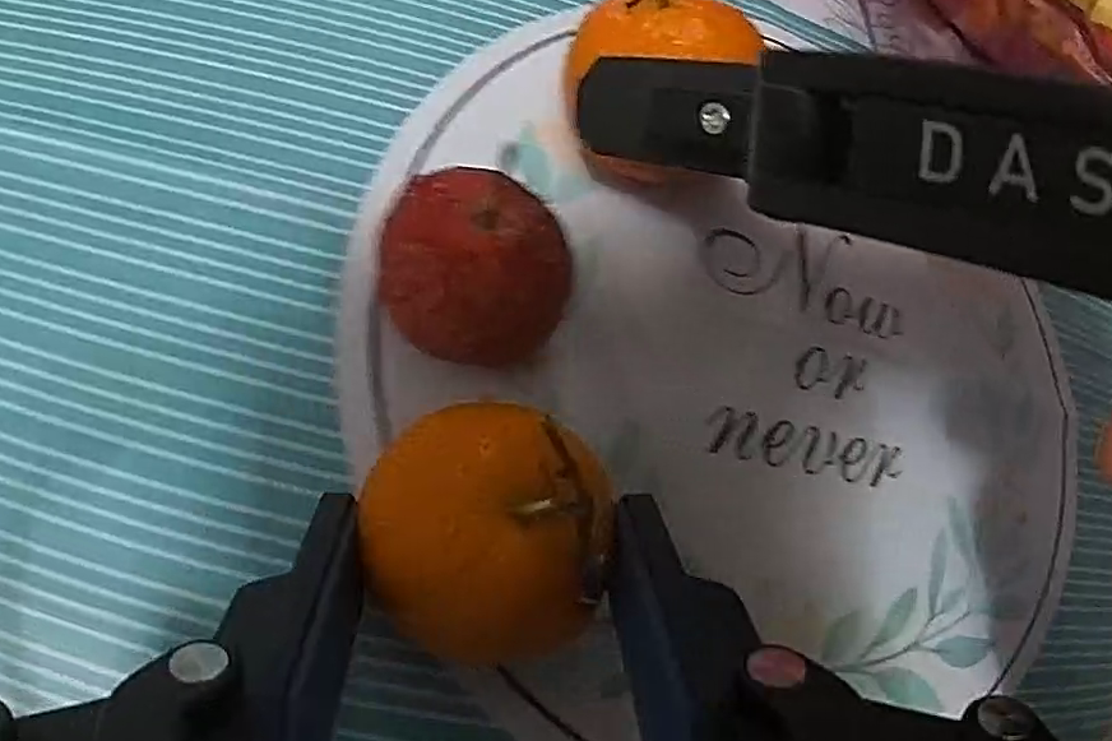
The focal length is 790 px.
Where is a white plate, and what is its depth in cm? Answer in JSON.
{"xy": [843, 420], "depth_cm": 16.1}
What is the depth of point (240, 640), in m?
0.08
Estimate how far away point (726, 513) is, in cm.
14.6
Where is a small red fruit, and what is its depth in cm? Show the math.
Pixel: (475, 258)
Edge pixels: (472, 364), (478, 168)
Size in the image = sqrt((478 - 472)**2 + (364 - 168)**2) = 196 px
Physical size ~ 3.3 cm
Distance from the camera = focal length * physical size / size in the image = 790 * 3.3 / 196 = 13.3 cm
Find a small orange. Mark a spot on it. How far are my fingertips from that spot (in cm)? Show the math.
Where the fingertips would meet: pixel (472, 524), depth ~ 13.1 cm
Small orange: pixel (489, 505), depth ~ 9.7 cm
Forward = object depth - fingertip depth = 9.7 - 13.1 = -3.4 cm
Right of the fingertips ~ 0.2 cm
Down from the fingertips ~ -1.1 cm
Total distance = sqrt(forward**2 + right**2 + down**2) = sqrt((-3.4)**2 + 0.2**2 + (-1.1)**2) = 3.6 cm
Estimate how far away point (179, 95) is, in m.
0.15
